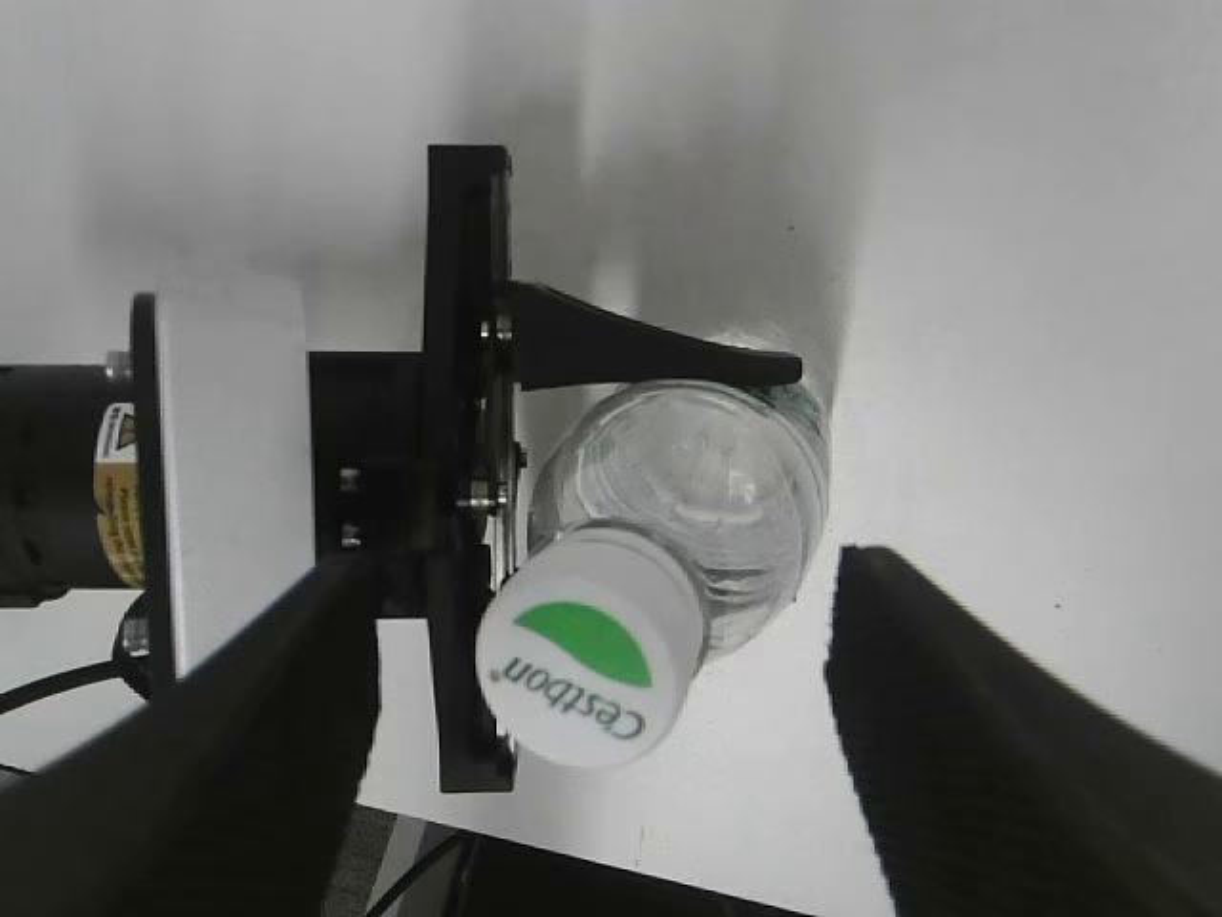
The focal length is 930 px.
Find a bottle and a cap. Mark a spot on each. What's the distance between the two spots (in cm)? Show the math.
Bottle: pixel (680, 505), depth ~ 19.4 cm
Cap: pixel (592, 639), depth ~ 13.5 cm
Offset in the image plane ~ 2.2 cm
Depth offset = 19.4 - 13.5 = 5.9 cm
Straight-line distance = sqrt(offset in the image plane**2 + depth offset**2) = sqrt(2.2**2 + 5.9**2) = 6.3 cm
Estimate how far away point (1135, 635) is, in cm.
29.4
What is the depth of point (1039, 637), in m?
0.301
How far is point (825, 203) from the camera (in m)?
0.279
